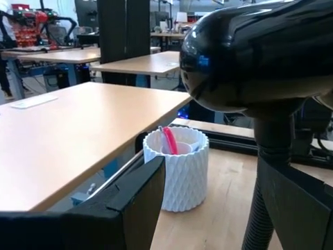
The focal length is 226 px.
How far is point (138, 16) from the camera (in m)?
2.42
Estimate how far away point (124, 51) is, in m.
2.31
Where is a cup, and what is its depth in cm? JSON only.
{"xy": [178, 170], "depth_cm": 35.6}
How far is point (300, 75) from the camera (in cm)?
8.5
